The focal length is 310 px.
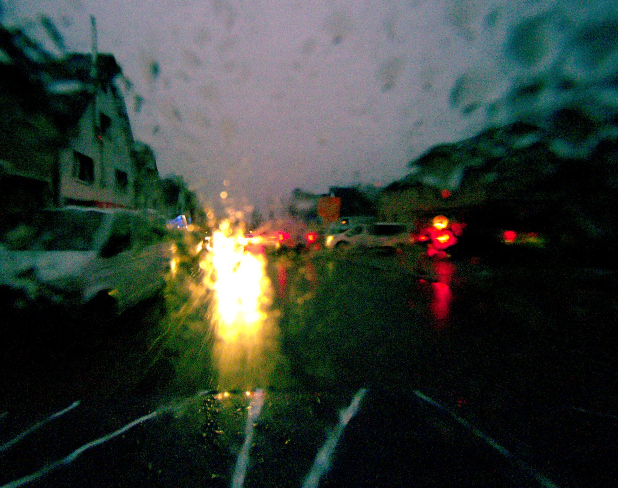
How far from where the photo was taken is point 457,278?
36.7ft

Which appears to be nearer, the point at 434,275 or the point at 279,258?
the point at 434,275

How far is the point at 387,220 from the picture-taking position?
143 ft

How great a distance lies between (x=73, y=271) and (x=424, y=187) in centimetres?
3726

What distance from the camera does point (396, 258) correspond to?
20.5 m

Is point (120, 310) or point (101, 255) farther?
point (120, 310)

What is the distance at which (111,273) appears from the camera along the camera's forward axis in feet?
13.0

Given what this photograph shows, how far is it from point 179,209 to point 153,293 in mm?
41420

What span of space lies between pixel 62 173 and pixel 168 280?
9.08m

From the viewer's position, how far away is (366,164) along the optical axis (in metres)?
23.3

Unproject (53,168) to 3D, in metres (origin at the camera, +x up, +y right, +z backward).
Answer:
(3.02, -10.13, -10.67)

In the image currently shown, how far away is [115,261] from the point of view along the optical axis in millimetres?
3924

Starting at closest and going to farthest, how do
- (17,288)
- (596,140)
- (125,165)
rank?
(17,288) → (596,140) → (125,165)

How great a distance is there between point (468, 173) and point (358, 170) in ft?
46.2

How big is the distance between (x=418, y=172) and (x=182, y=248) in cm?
3513

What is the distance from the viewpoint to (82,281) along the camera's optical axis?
3.32m

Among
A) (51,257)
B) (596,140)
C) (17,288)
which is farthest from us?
(596,140)

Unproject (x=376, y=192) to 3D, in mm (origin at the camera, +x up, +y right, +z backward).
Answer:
(9359, 11876, -57608)

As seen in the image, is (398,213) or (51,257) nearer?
(51,257)

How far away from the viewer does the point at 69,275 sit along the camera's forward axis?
3.21 meters

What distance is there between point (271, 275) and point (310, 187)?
13.4 meters

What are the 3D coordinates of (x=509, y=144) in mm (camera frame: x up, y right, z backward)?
(2457, 4822, -8316)

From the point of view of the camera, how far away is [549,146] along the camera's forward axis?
7977mm
